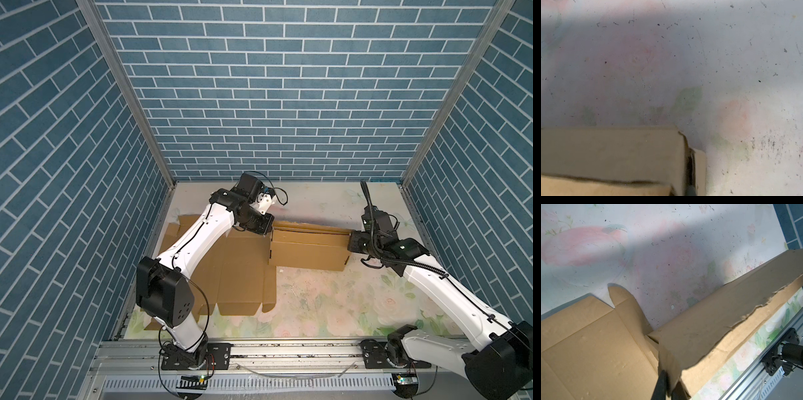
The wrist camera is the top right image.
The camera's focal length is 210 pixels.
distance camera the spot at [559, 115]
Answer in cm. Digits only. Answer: 32.3
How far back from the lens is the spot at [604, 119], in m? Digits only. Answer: 0.305
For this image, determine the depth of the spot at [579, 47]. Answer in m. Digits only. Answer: 0.335
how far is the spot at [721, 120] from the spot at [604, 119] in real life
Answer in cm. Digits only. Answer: 16.1
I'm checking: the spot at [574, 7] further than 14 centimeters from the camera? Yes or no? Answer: yes
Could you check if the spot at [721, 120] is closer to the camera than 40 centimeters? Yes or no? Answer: yes
